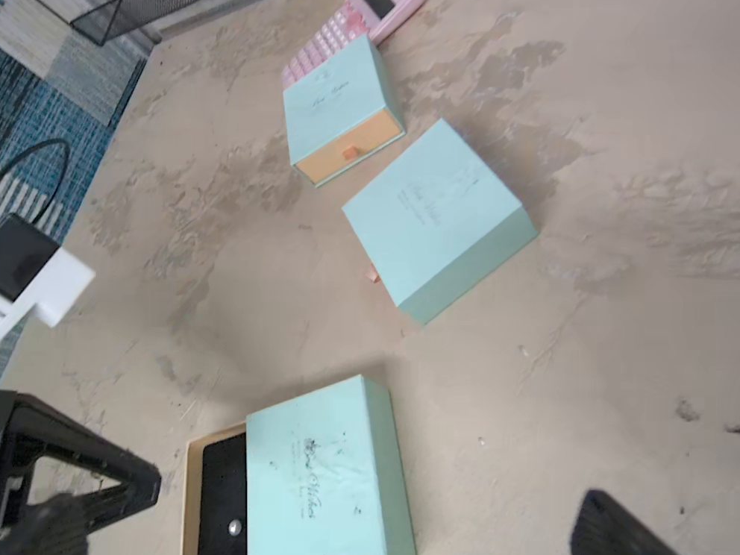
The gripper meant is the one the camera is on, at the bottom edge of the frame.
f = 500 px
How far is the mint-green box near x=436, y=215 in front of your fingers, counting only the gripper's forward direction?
Close to 23.1 centimeters.
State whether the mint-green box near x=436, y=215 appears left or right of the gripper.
The answer is right.
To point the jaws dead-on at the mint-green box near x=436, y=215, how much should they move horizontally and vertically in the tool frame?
Shift 6.8 centimeters to the right and 3.9 centimeters down.
